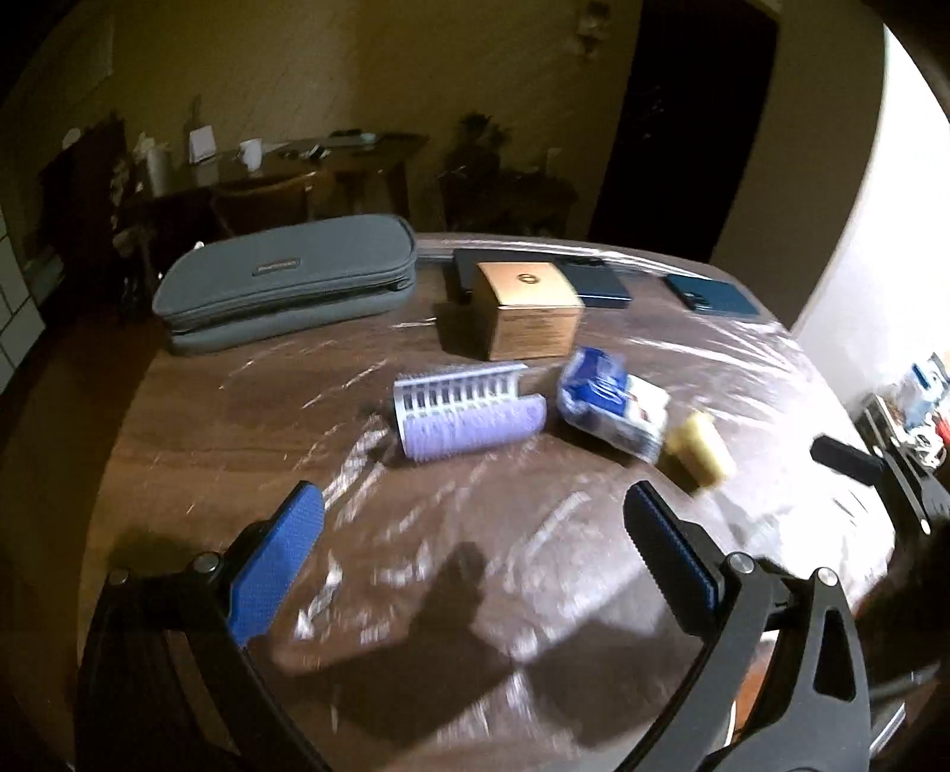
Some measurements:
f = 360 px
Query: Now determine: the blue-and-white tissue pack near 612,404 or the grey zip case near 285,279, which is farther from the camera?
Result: grey zip case
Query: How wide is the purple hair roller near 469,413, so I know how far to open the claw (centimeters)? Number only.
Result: 4.2
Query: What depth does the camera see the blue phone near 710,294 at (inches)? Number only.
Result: 14.0
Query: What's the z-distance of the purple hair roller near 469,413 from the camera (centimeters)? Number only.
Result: 17.3
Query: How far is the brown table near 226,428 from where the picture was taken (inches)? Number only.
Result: 7.2
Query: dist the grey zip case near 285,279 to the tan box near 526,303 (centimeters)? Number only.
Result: 16.3
